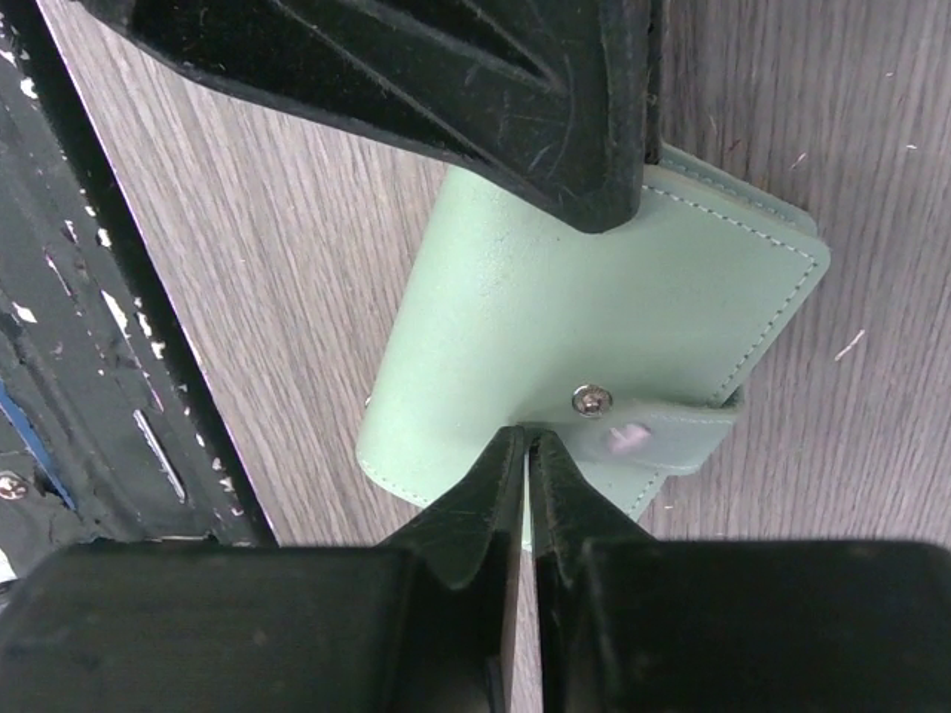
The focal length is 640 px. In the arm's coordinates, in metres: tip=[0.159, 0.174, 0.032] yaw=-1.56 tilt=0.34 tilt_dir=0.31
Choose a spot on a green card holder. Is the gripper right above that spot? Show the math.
Green card holder: at (638, 312)
Where the gripper would land: (534, 381)
Error right in the picture: about 0.023 m
Error up in the picture: about 0.035 m
Picture right, in the arm's axes = (cos(yaw), sin(yaw)) = (cos(-1.56), sin(-1.56)) = (0.011, -1.000)
Picture up, in the arm's axes = (-sin(yaw), cos(yaw)) = (1.000, 0.011)
Move = error right * picture right + error up * picture up = 0.023 * (0.011, -1.000) + 0.035 * (1.000, 0.011) = (0.035, -0.023) m
Target = tip + move = (0.159, 0.174) + (0.035, -0.023) = (0.194, 0.151) m
Length of the move = sqrt(0.035^2 + (-0.023)^2) = 0.042 m
Lined up (within 0.02 m)? 0.042 >= 0.02, so no
